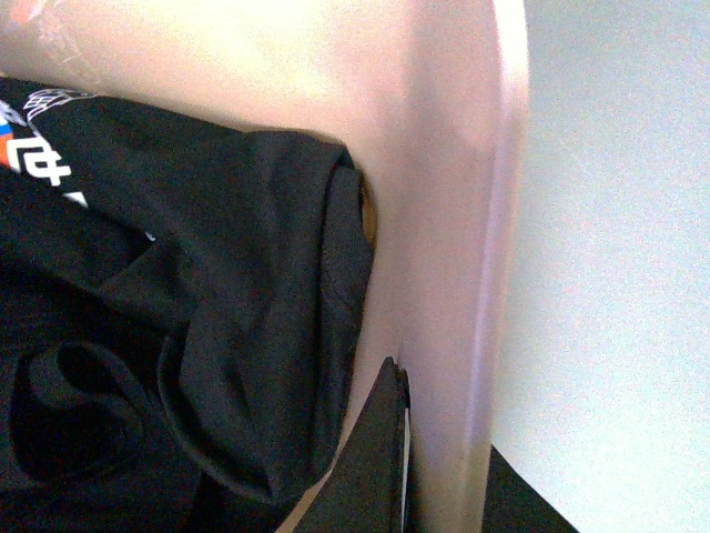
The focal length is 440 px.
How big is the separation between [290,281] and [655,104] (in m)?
0.33

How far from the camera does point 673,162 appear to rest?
337 mm

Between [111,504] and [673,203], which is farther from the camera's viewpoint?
[673,203]

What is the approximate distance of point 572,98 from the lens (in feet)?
1.11

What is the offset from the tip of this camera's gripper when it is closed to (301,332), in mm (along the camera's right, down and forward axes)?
(-29, 2, 75)

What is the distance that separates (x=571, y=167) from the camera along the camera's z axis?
1.104ft

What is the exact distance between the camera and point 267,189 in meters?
0.19

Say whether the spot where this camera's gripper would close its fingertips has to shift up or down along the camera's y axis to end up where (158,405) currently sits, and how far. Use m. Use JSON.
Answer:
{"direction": "down", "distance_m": 0.042}

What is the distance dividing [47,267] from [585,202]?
351mm

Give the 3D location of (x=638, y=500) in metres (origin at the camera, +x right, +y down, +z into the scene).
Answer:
(0.212, 0.171, 0.327)

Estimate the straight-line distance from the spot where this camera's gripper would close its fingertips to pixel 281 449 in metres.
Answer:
0.09

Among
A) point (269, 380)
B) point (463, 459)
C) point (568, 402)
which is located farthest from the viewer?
point (568, 402)

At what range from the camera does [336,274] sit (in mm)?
178

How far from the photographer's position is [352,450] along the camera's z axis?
0.229ft

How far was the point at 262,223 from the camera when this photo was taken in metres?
0.18

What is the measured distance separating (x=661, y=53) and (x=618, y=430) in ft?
0.95

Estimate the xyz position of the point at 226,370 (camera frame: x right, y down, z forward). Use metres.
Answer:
(-0.054, 0.041, 0.184)

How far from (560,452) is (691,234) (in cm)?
19.4

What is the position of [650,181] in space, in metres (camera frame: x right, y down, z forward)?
(0.227, -0.069, 0.336)

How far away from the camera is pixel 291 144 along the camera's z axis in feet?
0.61

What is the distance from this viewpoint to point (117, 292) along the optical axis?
20.6 centimetres

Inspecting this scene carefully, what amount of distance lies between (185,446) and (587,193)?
32.0 cm

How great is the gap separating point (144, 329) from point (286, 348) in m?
0.09

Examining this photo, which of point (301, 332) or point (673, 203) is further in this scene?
point (673, 203)

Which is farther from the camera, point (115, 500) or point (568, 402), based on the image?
point (568, 402)

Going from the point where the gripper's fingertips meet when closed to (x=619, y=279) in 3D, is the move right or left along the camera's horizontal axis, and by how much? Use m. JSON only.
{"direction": "right", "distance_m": 0.193}

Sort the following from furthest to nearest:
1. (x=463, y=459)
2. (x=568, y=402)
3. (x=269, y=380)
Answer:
(x=568, y=402)
(x=269, y=380)
(x=463, y=459)
